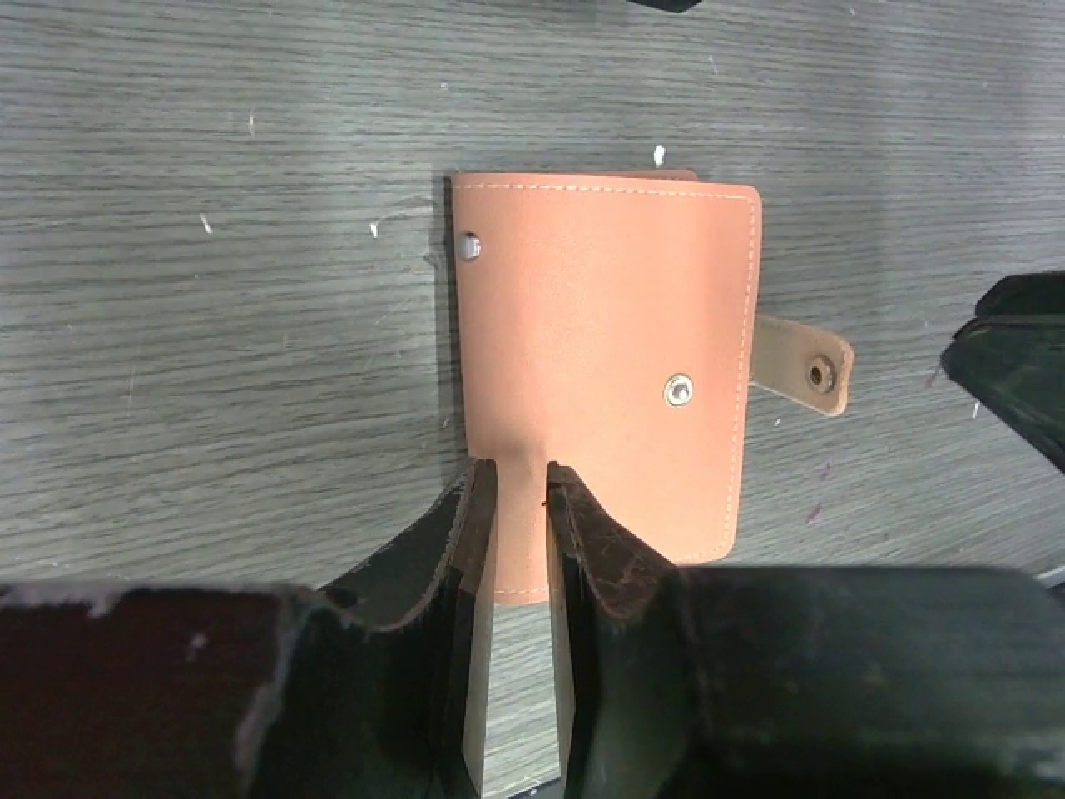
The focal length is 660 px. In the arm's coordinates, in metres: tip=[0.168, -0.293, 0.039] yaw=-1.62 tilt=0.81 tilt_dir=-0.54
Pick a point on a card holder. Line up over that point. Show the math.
Card holder: pixel (608, 382)
Where the gripper would land: (501, 471)
Error right in the image ≈ 0.027 m
Error up in the image ≈ 0.021 m
Image right, in the arm's axes = (cos(yaw), sin(yaw)) = (cos(-1.62), sin(-1.62)) = (-0.049, -0.999)
Image up, in the arm's axes = (-sin(yaw), cos(yaw)) = (0.999, -0.049)
Move = error right · image right + error up · image up = 0.027 · (-0.049, -0.999) + 0.021 · (0.999, -0.049) = (0.020, -0.028) m
Target = tip + move = (0.168, -0.293) + (0.020, -0.028) = (0.188, -0.321) m
Distance to move = √(0.020² + (-0.028)²) = 0.034 m
Lined up to begin with (within 0.02 m)? 0.034 ≥ 0.02, so no
